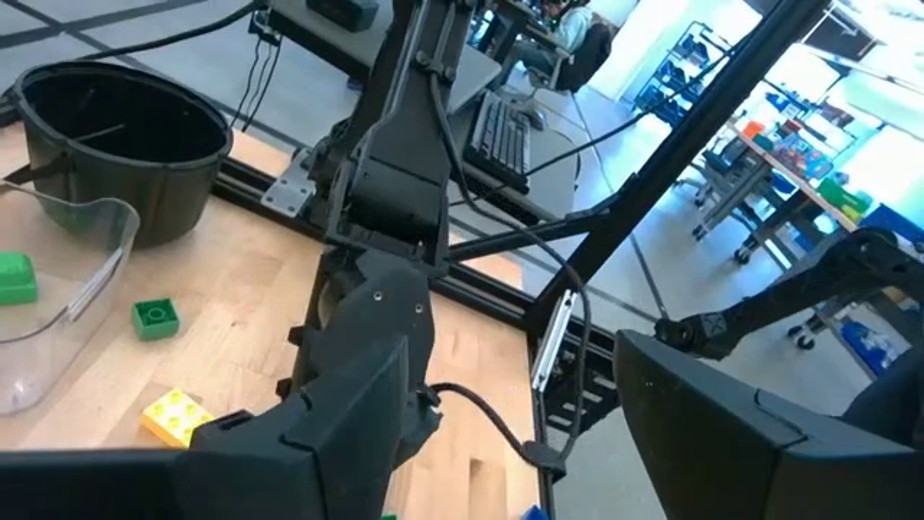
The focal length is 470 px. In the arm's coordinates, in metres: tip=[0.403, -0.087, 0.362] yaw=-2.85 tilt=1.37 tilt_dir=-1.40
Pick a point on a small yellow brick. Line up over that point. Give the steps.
Small yellow brick: pixel (175, 413)
Where the gripper would land: below the image
Gap right in the image ≈ -0.103 m
Gap up in the image ≈ 0.176 m
Image right, in the arm's axes = (cos(yaw), sin(yaw)) = (cos(-2.85), sin(-2.85)) = (-0.958, -0.287)
Image up, in the arm's axes = (-sin(yaw), cos(yaw)) = (0.287, -0.958)
Move = gap right × image right + gap up × image up = -0.103 × (-0.958, -0.287) + 0.176 × (0.287, -0.958) = (0.149, -0.139) m
Goal = tip + move = (0.403, -0.087) + (0.149, -0.139) = (0.552, -0.226) m
Distance to move = √(0.149² + (-0.139)²) = 0.204 m
Lined up before moving (within 0.02 m)? 0.204 ≥ 0.02, so no
